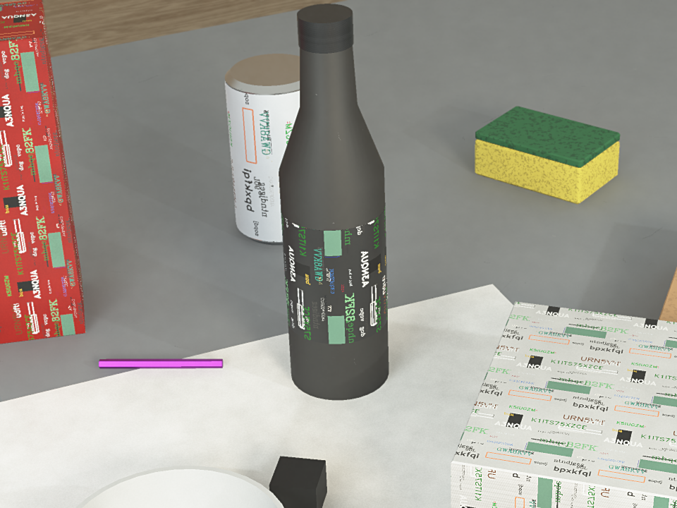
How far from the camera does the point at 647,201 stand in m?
1.076

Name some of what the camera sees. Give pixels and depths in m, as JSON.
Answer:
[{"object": "block", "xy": [300, 482], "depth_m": 0.768}]

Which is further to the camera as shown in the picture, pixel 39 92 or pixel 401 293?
pixel 401 293

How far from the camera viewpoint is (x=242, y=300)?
97.3cm

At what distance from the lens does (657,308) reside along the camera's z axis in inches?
37.25

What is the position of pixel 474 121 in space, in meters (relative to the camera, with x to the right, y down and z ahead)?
(0.113, -0.110, 1.210)

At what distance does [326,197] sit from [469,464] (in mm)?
175

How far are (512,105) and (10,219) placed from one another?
0.497 metres

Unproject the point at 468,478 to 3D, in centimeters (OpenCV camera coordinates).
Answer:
(6.4, 11.0, 71.8)

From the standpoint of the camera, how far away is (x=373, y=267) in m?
0.835

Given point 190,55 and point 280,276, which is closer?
point 280,276

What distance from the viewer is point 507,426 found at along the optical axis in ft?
2.427

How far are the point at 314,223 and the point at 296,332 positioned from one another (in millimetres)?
80

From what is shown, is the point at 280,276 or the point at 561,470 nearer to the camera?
the point at 561,470

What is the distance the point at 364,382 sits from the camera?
86.7 cm

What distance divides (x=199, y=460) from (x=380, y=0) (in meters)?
0.758

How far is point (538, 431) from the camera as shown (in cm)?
73.5

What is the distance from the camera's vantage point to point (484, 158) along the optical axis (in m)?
1.111
